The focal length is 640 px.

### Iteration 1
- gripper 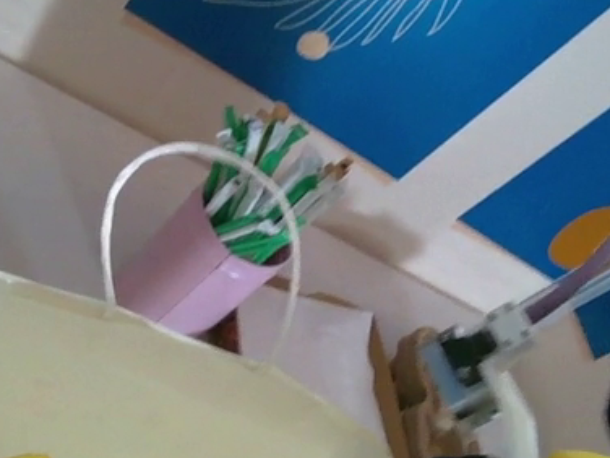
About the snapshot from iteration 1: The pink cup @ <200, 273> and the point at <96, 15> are thirty-three centimetres apart.
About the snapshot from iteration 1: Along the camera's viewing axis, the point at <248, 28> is seventy centimetres out.

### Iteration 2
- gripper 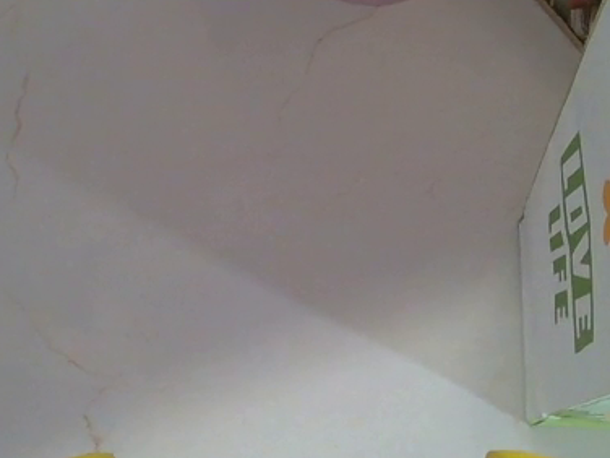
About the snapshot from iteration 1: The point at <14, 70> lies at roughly sixty-nine centimetres from the camera.
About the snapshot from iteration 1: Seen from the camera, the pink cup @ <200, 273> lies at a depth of fifty-four centimetres.
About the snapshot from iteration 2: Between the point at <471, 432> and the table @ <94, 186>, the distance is twenty-seven centimetres.
